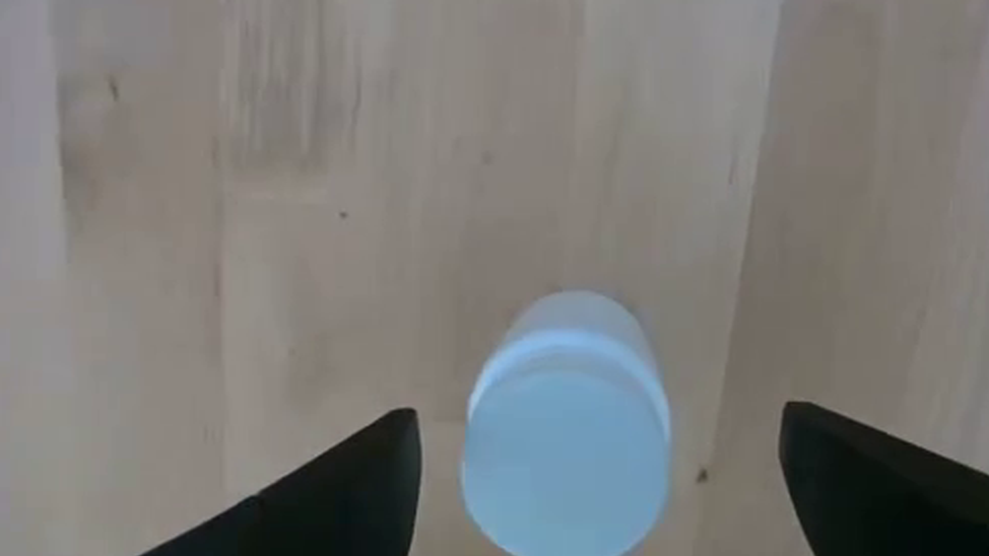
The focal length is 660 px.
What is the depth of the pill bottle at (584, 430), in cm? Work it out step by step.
Physical size ≈ 3.6 cm
Endpoints: (466, 430), (671, 430)
Apparent size = 671 - 466 = 205 px
Depth = focal length * physical size / apparent size = 660 * 3.6 / 205 = 11.6 cm
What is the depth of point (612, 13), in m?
0.16
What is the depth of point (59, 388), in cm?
19.5
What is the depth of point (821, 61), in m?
0.16
